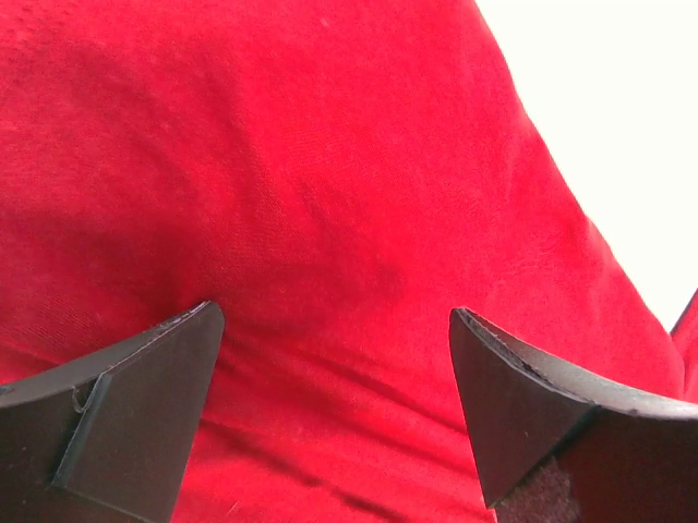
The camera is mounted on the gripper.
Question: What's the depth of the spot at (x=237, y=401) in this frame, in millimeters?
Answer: 154 mm

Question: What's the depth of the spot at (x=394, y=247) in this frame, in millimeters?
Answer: 161 mm

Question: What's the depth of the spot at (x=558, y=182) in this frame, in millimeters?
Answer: 189 mm

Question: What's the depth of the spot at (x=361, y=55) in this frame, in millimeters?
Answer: 139 mm

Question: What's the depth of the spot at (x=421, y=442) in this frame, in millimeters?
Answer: 194 mm

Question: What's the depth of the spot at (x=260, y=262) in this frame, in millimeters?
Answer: 141 mm

